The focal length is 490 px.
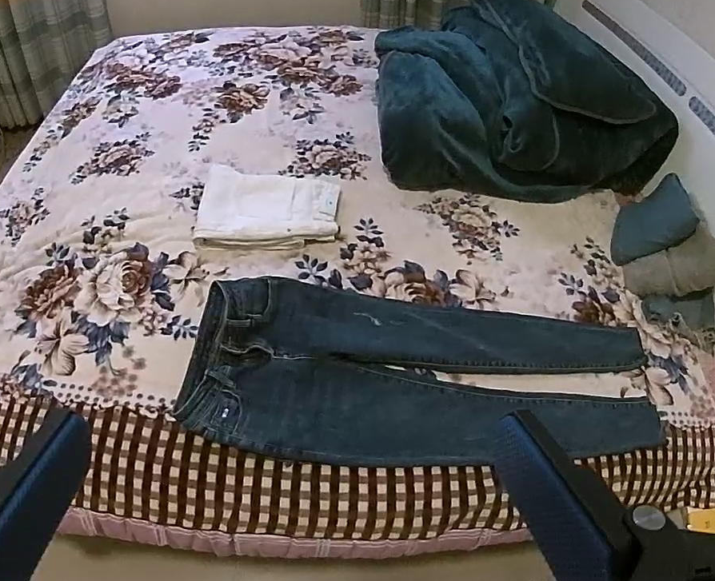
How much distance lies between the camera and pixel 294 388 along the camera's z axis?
2.216 ft

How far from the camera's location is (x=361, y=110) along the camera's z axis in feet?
4.237

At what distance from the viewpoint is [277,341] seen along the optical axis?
72.1 cm

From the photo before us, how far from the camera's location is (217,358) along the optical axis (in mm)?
690

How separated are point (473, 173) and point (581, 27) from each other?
1.047m

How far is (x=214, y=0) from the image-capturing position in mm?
1697

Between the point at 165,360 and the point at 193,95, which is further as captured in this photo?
the point at 193,95

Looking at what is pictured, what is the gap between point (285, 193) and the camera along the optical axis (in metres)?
0.970

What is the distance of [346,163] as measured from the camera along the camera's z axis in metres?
1.123

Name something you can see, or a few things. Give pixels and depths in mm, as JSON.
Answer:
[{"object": "folded white garment", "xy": [267, 211], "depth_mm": 939}]

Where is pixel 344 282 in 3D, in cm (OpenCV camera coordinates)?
(-2.3, -1.4, 86.5)

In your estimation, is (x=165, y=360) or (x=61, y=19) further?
(x=61, y=19)

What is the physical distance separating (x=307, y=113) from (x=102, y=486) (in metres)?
1.036

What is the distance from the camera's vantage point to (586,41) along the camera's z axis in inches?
39.03

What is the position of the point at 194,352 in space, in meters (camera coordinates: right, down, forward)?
(-0.240, 0.093, 0.690)

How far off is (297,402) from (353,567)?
0.460 meters

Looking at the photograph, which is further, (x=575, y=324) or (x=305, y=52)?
(x=305, y=52)

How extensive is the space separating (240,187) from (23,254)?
0.499 meters
